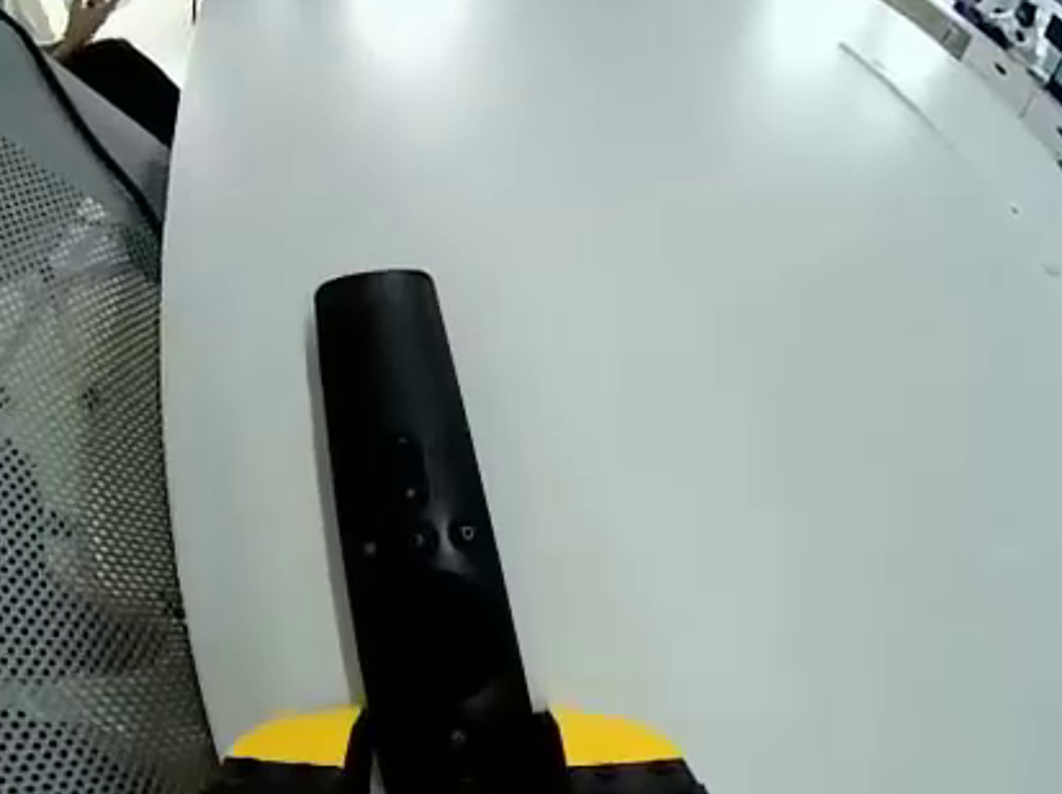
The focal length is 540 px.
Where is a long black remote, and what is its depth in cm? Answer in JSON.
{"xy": [456, 736], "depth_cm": 10.9}
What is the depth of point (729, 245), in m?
0.178
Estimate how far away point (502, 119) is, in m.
0.206
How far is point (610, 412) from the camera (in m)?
0.153
